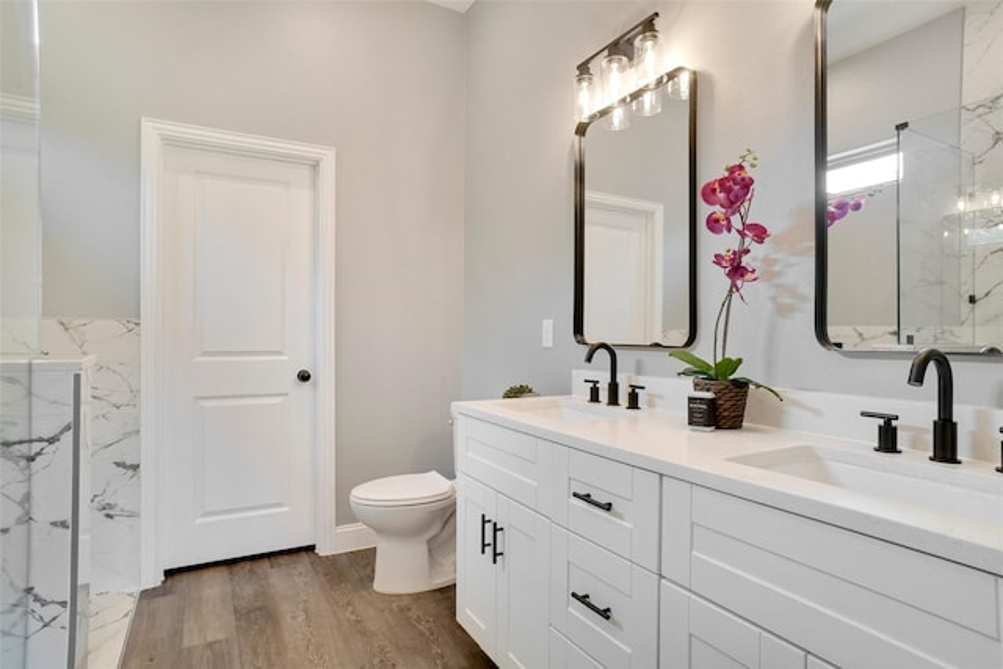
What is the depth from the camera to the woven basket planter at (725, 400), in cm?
140.6
